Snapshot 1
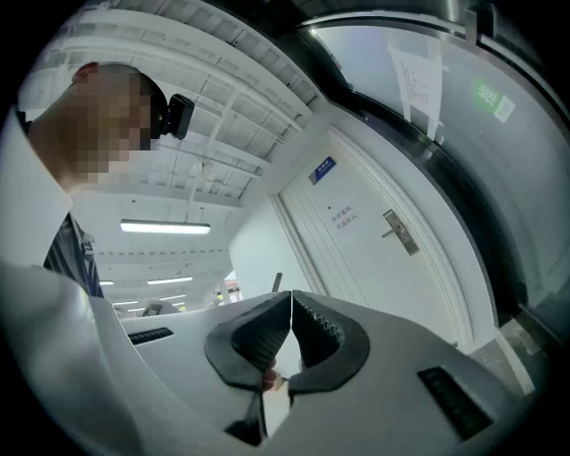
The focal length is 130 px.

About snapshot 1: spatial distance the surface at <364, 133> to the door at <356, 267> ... 1.05 metres.
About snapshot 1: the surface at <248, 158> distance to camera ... 1.49 metres.
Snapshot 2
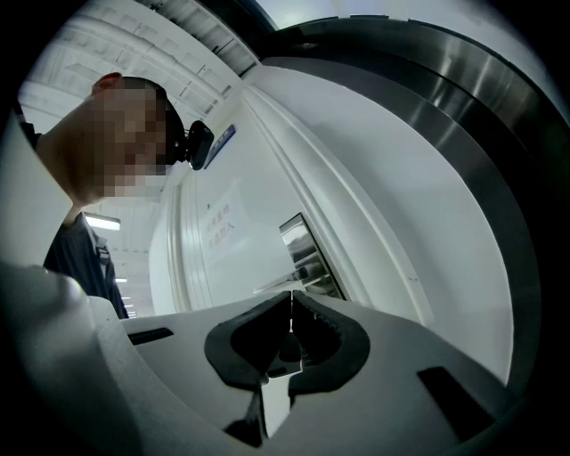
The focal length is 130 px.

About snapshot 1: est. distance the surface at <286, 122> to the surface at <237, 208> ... 1.39 metres.
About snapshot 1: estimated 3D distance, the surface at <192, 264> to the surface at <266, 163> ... 2.81 metres.
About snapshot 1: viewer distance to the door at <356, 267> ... 0.90 metres.
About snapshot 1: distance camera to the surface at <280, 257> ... 1.36 metres.
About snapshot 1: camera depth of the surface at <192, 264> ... 2.73 metres.
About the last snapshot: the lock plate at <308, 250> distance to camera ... 0.29 metres.
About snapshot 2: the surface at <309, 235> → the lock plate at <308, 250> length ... 0.03 metres.
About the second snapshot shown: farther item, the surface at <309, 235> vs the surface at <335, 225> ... The surface at <309, 235>.
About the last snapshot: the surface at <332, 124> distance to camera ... 0.28 metres.
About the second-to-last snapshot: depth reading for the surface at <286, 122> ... 1.34 metres.
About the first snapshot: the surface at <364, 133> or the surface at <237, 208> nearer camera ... The surface at <364, 133>.
